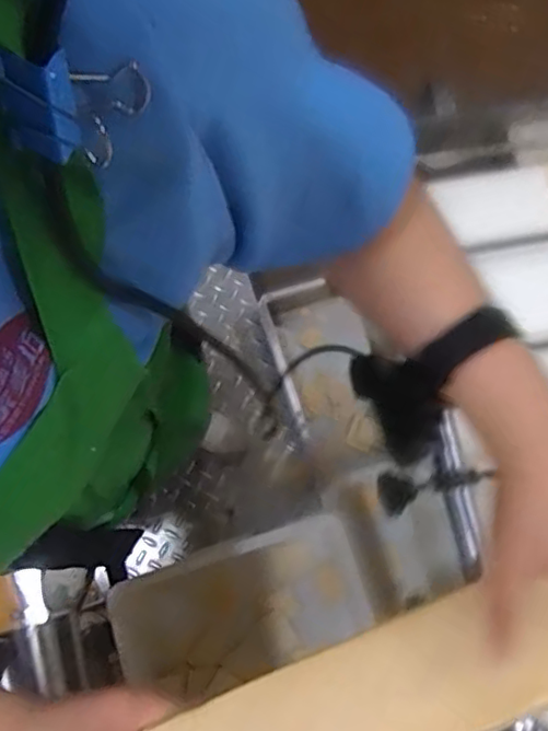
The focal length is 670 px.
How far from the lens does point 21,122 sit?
16.6 centimetres

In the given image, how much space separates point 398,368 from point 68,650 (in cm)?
37.6

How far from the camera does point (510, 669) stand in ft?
1.242

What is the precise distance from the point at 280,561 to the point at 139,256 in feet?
3.380

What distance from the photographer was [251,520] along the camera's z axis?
53.79 inches

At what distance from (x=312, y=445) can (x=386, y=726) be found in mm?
1050

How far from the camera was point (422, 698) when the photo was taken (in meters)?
0.394

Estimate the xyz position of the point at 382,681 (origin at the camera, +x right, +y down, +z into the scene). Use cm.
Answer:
(6.6, 19.4, 40.8)

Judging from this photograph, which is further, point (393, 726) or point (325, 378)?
point (325, 378)

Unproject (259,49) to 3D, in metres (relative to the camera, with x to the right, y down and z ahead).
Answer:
(-0.005, -0.104, 0.221)

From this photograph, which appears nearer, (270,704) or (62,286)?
(62,286)

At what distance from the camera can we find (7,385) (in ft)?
0.701

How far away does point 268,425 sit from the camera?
1422mm

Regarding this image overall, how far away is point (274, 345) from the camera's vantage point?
1450 millimetres

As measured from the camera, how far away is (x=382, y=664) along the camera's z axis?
411 millimetres

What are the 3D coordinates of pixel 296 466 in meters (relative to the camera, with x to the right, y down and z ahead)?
(0.049, 0.215, 1.416)

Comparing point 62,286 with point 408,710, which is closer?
point 62,286

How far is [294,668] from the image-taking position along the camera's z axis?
0.426 meters

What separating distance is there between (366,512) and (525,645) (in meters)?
0.947

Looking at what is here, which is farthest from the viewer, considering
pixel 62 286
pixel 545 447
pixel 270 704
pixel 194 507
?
pixel 194 507

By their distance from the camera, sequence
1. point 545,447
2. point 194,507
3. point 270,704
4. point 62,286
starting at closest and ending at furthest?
point 62,286 → point 545,447 → point 270,704 → point 194,507

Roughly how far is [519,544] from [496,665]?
0.072 metres

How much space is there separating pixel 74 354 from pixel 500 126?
1.759 feet
